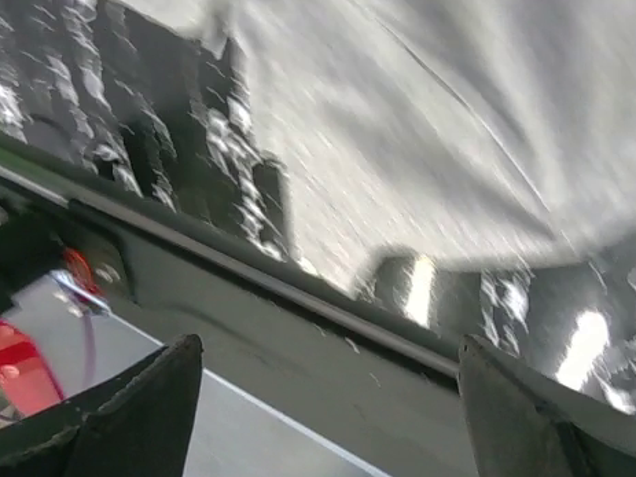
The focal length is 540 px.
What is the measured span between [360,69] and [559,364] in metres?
0.166

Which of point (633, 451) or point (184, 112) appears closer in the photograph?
point (633, 451)

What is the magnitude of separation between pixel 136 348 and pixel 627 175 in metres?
0.475

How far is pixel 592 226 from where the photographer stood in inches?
8.20

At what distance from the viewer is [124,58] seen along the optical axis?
326 millimetres

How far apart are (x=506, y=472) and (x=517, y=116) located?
14.2 centimetres

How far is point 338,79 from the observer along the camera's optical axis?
9.58 inches

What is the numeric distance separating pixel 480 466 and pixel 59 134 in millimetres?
398

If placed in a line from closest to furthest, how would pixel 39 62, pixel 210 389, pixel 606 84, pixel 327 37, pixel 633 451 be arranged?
pixel 633 451, pixel 606 84, pixel 327 37, pixel 39 62, pixel 210 389

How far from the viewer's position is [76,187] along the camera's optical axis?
1.461 feet

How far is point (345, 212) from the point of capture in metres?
0.283

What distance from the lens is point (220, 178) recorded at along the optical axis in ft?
1.086

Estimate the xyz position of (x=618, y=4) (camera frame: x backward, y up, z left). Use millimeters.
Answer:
(-170, 73, -94)

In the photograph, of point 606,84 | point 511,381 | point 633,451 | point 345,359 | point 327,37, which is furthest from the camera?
point 345,359

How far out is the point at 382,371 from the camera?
1.091ft

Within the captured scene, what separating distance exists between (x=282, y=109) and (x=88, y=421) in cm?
21.1

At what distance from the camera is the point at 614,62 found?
0.177 m

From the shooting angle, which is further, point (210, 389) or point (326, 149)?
point (210, 389)

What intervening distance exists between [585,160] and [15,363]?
906mm

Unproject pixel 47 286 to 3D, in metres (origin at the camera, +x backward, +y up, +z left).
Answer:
(-0.596, -0.053, 0.299)

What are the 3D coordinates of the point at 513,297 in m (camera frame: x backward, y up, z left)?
(-0.250, -0.028, -0.092)

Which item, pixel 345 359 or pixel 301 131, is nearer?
pixel 301 131

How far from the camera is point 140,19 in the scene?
30.1cm
